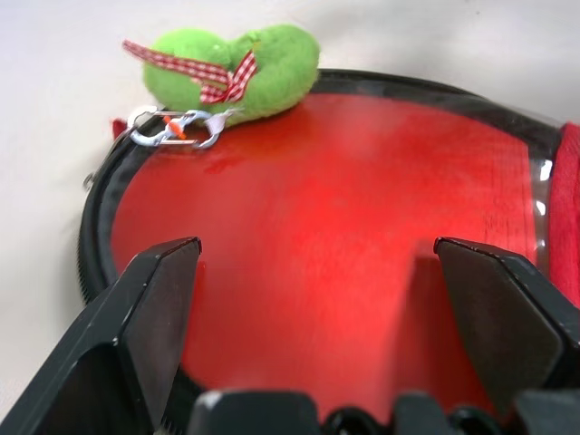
How far do you reckon the surface at (x=96, y=194) is from the surface at (x=508, y=239)? Roughly is fine.
About 0.15 m

The surface at (x=554, y=253) from the surface at (x=542, y=161), distance? Roughly is fine.
About 0.04 m

Find the real distance, not the image one, between the surface at (x=197, y=372) and the surface at (x=207, y=291). Roughly is fine.
About 0.02 m

Let me know the depth of the surface at (x=96, y=194). Roughly is fine.
About 0.14 m

Looking at this photo, what's the depth of the surface at (x=542, y=161)? Roughly is fine.
About 0.13 m

does the surface at (x=360, y=113) exceed 0.4 m in distance from the camera
No

